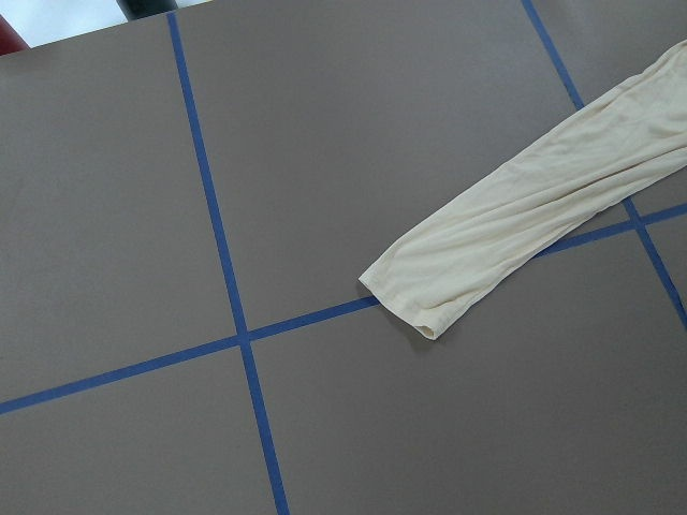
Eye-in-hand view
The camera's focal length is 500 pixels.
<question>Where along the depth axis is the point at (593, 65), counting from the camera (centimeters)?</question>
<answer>Maybe 54.7 cm.</answer>
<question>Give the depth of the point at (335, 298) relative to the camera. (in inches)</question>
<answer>Its depth is about 19.0 in.</answer>
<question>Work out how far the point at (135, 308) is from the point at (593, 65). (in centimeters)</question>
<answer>54.6 cm or so.</answer>
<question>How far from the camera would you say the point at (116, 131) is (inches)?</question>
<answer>About 21.4 in from the camera.</answer>
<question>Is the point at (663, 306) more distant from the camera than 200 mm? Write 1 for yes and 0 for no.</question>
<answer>1</answer>
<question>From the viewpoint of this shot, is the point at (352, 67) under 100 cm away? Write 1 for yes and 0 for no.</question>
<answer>1</answer>
